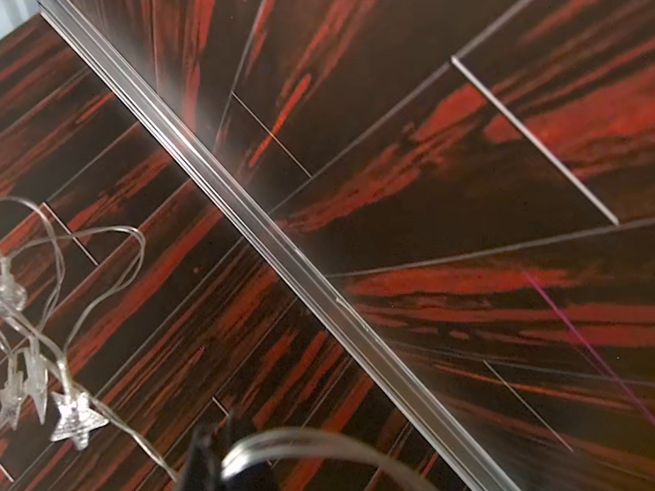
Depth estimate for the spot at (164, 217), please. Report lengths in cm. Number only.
66.4
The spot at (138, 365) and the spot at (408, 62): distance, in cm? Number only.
51.8
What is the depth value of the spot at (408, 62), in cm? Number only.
28.4
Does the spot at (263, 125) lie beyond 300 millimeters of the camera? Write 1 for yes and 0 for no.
1
